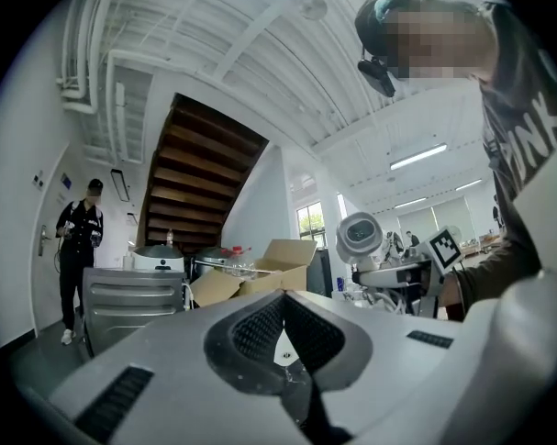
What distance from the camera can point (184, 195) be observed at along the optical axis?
1773mm

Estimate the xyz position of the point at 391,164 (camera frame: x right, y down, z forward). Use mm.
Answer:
(2054, -1071, 1999)

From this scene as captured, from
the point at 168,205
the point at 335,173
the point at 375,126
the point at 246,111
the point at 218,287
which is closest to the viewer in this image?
the point at 218,287

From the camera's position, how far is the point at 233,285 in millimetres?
694

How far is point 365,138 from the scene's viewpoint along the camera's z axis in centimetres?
182.3

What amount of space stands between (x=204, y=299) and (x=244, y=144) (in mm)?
1798

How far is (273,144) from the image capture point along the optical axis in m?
1.878

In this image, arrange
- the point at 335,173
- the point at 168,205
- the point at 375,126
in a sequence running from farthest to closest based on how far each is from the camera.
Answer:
the point at 335,173, the point at 168,205, the point at 375,126

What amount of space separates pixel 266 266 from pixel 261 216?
28.15 inches

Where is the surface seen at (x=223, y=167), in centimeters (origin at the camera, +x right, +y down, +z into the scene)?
(-78.2, -78.3, 182.8)

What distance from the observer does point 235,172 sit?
1.958 meters

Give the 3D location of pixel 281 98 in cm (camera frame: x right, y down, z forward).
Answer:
(2.2, -142.7, 128.5)

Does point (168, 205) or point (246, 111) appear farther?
point (168, 205)

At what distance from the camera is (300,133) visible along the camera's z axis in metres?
1.796

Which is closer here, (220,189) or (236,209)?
(220,189)

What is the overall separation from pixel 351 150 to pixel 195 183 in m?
2.556

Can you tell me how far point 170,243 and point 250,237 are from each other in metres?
1.021

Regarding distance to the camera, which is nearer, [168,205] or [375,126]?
[375,126]

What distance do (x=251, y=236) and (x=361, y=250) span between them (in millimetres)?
1810

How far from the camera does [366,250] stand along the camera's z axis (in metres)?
0.192

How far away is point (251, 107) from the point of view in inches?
46.46

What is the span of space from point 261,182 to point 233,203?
61.3 cm

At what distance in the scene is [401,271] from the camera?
0.166 metres
